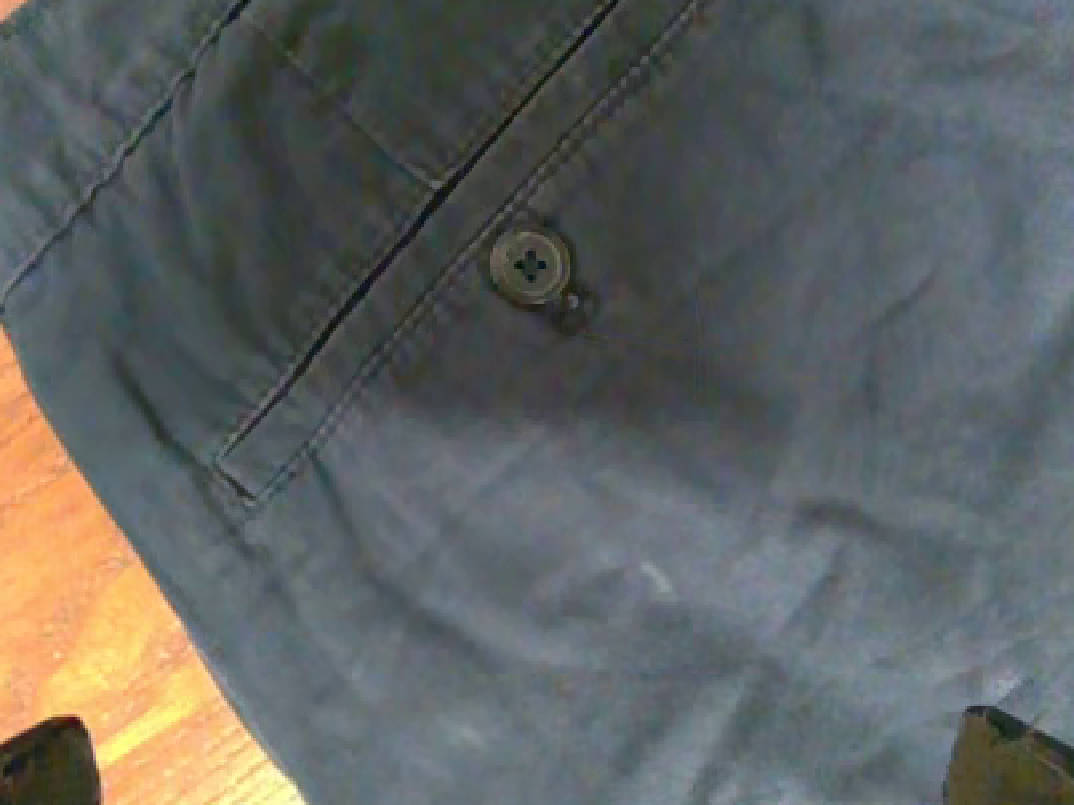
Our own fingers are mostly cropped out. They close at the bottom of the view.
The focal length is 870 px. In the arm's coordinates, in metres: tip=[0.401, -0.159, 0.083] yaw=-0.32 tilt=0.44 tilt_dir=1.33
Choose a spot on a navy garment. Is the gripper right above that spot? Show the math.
Navy garment: at (608, 566)
Going straight down, the gripper lands at: (531, 653)
Error right in the image ≈ 0.014 m
Error up in the image ≈ 0.017 m
Image right, in the arm's axes = (cos(yaw), sin(yaw)) = (cos(-0.32), sin(-0.32)) = (0.949, -0.315)
Image up, in the arm's axes = (-sin(yaw), cos(yaw)) = (0.315, 0.949)
Move = error right × image right + error up × image up = 0.014 × (0.949, -0.315) + 0.017 × (0.315, 0.949) = (0.019, 0.012) m
New position = tip + move = (0.401, -0.159) + (0.019, 0.012) = (0.420, -0.147) m
Length of the move = √(0.019² + 0.012²) = 0.022 m
Lined up (within 0.02 m)? 0.022 ≥ 0.02, so no
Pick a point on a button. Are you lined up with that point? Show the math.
Button: at (531, 270)
Going straight down, the gripper lands at: (531, 653)
Error right in the image ≈ 0.000 m
Error up in the image ≈ 0.074 m
Image right, in the arm's axes = (cos(yaw), sin(yaw)) = (cos(-0.32), sin(-0.32)) = (0.949, -0.315)
Image up, in the arm's axes = (-sin(yaw), cos(yaw)) = (0.315, 0.949)
Move = error right × image right + error up × image up = 0.000 × (0.949, -0.315) + 0.074 × (0.315, 0.949) = (0.023, 0.070) m
New position = tip + move = (0.401, -0.159) + (0.023, 0.070) = (0.424, -0.089) m
Length of the move = √(0.023² + 0.070²) = 0.074 m
Lined up (within 0.02 m)? 0.074 ≥ 0.02, so no
